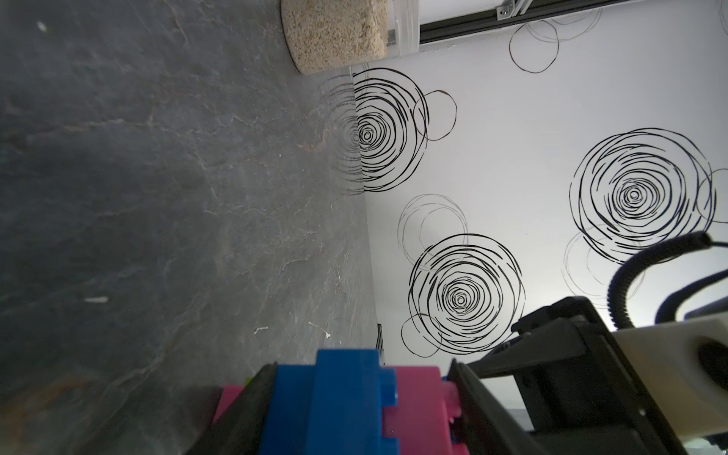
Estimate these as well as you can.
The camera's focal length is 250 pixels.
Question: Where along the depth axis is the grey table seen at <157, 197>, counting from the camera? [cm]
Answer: Its depth is about 10 centimetres.

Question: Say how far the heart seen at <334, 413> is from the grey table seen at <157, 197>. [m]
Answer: 0.10 metres

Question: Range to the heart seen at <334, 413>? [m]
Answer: 0.06 metres from the camera.

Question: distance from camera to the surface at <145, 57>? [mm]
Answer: Approximately 98 millimetres.

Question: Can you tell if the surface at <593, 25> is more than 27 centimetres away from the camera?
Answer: yes

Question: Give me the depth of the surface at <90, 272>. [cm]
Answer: The surface at <90, 272> sits about 7 centimetres away.

